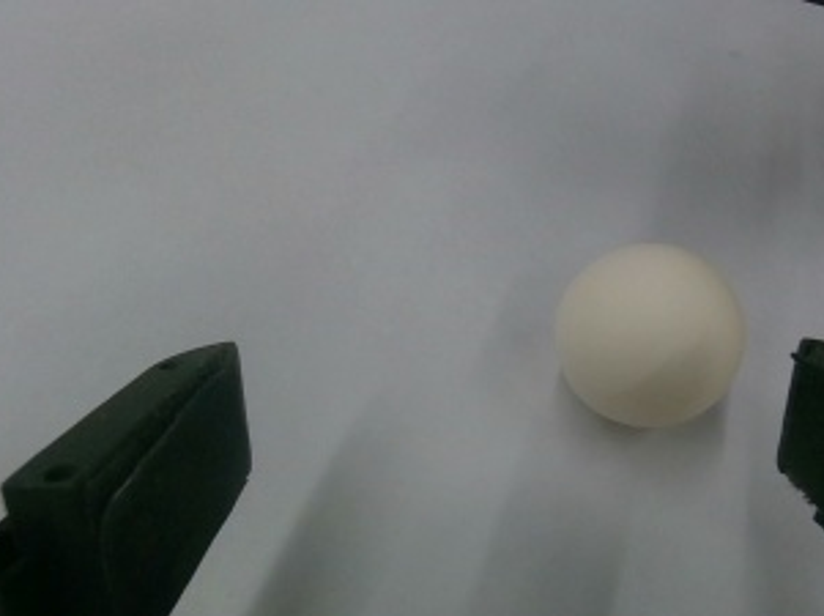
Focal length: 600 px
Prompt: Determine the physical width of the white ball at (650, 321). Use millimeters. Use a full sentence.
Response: To fit around the white ball at (650, 321), the fingers should spread 37 mm.

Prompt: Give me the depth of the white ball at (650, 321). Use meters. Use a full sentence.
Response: The white ball at (650, 321) sits 0.115 m from the camera.

